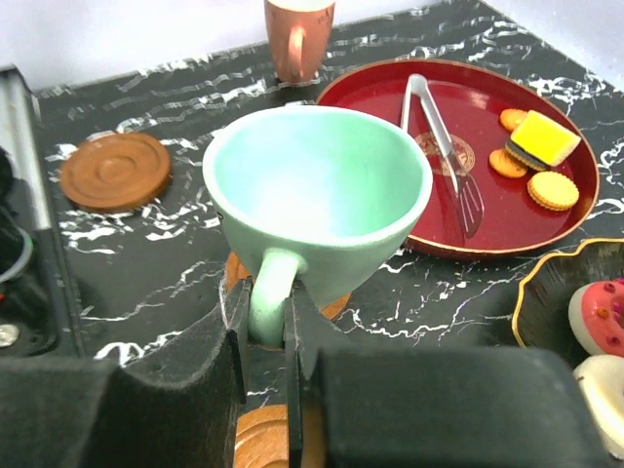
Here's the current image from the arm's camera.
Q: Which one is less deep in the scene, the point at column 477, row 116 or the point at column 453, row 153?
A: point at column 453, row 153
Q: What is the distance between the point at column 453, row 153 and the point at column 214, row 272, measured point to point, in mm? Digits only.
A: 272
Q: Depth estimate for the point at column 214, row 272, please. Use mm. Digits only.
A: 367
Q: Of the point at column 546, row 61 and the point at column 144, row 220, which sits deeper in the scene?
A: point at column 546, row 61
Q: How far does the point at column 432, row 331 lie from the point of view of this shot, in mm? Digits only.
A: 349
